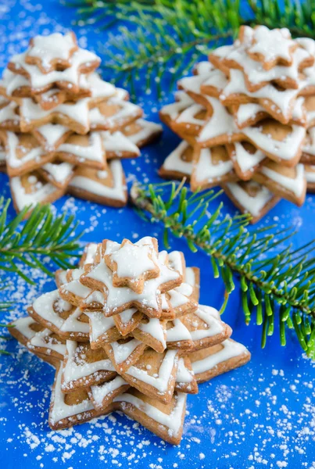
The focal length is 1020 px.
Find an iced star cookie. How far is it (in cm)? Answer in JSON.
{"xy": [127, 344], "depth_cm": 41.5}
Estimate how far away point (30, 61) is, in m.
0.485
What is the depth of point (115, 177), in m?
0.522
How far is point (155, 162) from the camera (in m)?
0.544
